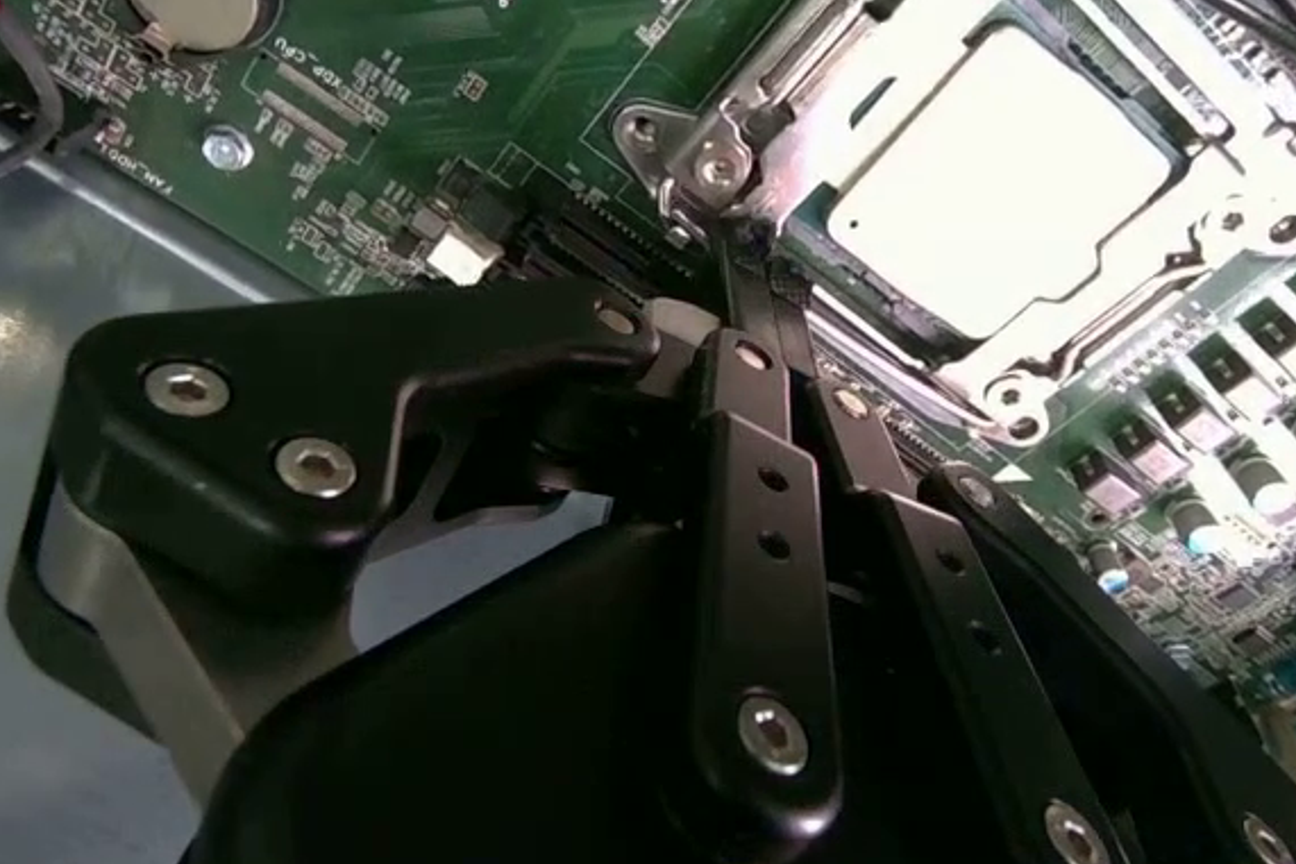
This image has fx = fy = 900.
The way the green circuit board at (525, 10) must go, vertically in the frame, to land at the silver-topped square cpu is down.
For the green circuit board at (525, 10) to get to the silver metal frame cover at (863, 78), it must be dragged across the image to the right.
If the robot picked up the silver-topped square cpu, it would carry it to the green circuit board at (525, 10) by moving it to the left in the frame.
